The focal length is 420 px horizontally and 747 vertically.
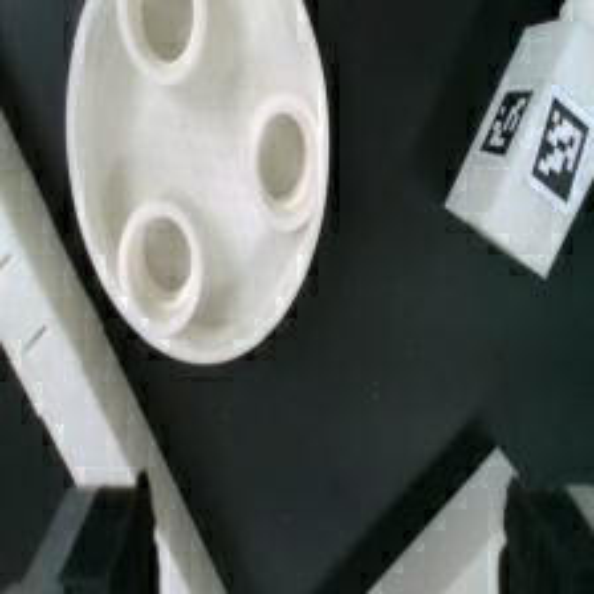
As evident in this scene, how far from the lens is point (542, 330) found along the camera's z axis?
0.234m

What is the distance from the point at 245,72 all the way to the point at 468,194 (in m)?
0.109

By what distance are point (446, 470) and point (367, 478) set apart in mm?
46

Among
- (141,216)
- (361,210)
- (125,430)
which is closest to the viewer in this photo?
(141,216)

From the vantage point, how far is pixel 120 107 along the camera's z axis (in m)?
0.177

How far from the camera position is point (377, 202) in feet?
0.691

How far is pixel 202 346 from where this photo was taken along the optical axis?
17.7 cm

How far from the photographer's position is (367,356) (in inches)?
8.73

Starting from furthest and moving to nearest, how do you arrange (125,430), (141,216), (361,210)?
(361,210), (125,430), (141,216)

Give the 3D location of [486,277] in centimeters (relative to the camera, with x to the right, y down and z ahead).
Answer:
(9.9, -0.5, 22.5)

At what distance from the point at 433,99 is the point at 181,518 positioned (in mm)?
170

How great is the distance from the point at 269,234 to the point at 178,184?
42 millimetres

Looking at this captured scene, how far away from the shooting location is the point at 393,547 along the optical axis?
0.789 ft

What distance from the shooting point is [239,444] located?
0.718 ft

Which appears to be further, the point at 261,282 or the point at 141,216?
the point at 261,282

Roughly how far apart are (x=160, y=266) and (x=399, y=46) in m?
0.126

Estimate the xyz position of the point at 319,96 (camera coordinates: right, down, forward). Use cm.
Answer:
(0.7, -4.5, 17.0)

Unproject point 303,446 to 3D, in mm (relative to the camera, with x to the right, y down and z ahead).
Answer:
(1, 47, 224)

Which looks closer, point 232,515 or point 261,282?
point 261,282

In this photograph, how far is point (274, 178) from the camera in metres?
0.195

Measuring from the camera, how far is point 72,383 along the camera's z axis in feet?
0.565

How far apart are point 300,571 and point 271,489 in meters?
0.034
